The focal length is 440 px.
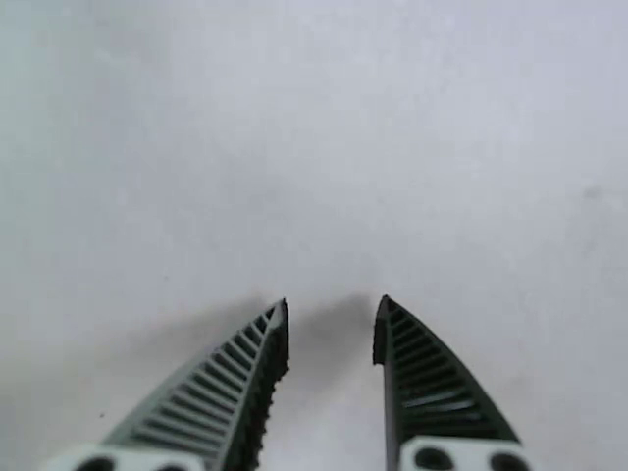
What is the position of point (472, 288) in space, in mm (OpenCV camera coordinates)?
(48, 16, 135)

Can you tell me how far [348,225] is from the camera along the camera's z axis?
133 mm

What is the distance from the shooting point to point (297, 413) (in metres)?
0.13

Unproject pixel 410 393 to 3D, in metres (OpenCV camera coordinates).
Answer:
(0.019, 0.031, 0.089)

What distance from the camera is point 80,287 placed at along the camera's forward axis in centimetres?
12.5

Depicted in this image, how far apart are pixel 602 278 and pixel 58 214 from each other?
0.17 metres

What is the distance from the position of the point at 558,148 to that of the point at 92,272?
14.6cm

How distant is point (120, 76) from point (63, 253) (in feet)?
0.18

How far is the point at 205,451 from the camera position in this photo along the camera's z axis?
7.7 cm

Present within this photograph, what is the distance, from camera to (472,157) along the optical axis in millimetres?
138

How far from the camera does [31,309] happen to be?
12.3 centimetres

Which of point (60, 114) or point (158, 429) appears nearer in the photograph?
point (158, 429)

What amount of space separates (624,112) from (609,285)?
0.06 meters

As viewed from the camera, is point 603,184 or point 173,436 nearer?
point 173,436

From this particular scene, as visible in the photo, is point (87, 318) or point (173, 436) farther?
point (87, 318)

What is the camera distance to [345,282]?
13.2cm

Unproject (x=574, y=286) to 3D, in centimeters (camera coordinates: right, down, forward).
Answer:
(8.1, 1.5, 13.9)

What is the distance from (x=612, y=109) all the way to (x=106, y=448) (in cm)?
16.7

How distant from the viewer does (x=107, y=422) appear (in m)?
0.12

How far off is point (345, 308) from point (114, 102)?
0.09 metres

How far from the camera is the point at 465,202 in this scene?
0.14 m
